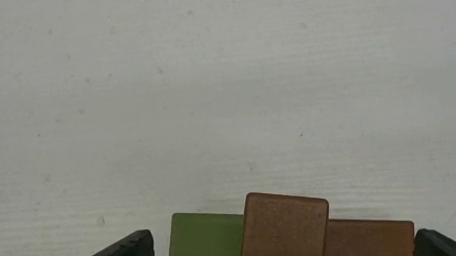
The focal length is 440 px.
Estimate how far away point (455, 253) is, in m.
0.12
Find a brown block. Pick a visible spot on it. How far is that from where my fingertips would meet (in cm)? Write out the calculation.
Where the fingertips would meet: at (286, 231), depth ≈ 14.9 cm
Brown block: at (285, 226), depth ≈ 15.1 cm
Ahead = object depth - fingertip depth = 15.1 - 14.9 = 0.2 cm
Right of the fingertips ≈ 0.0 cm
Down from the fingertips ≈ -0.1 cm
Distance = sqrt(ahead^2 + right^2 + down^2) = sqrt(0.2^2 + 0.0^2 + (-0.1)^2) = 0.2 cm
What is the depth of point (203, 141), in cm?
24.4
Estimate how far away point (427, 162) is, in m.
0.24
